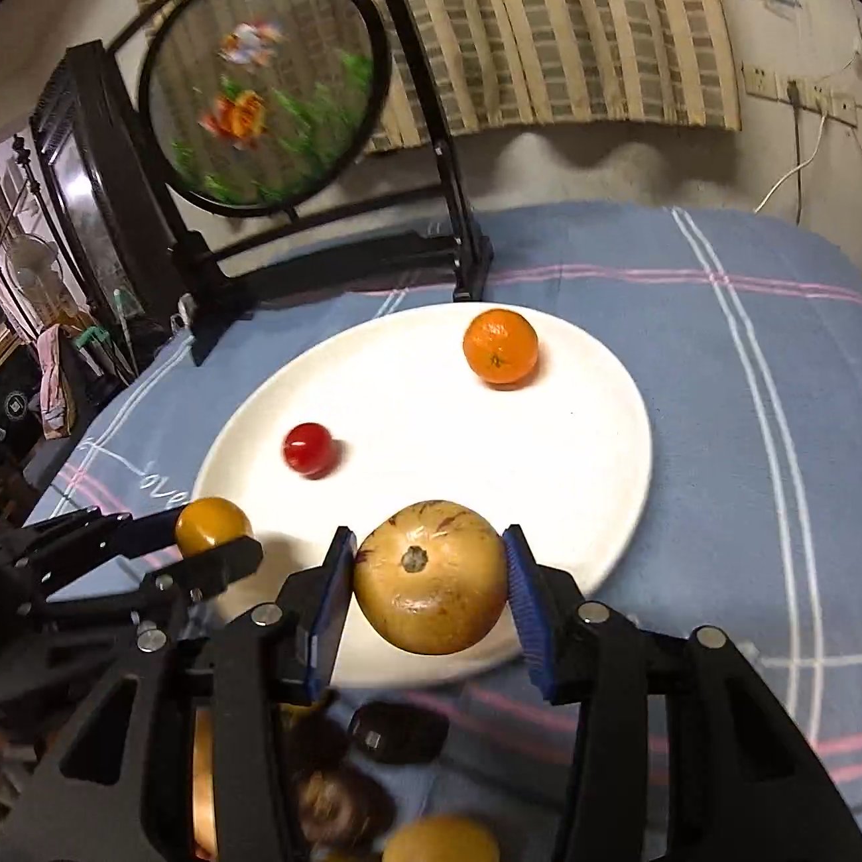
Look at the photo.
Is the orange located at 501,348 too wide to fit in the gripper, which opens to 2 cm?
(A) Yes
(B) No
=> (A) Yes
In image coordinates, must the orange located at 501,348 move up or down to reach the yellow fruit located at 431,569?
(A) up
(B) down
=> (B) down
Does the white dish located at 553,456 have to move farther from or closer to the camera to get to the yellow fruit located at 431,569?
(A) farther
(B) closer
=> (B) closer
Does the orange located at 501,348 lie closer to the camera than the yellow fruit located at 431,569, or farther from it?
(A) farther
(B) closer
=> (A) farther
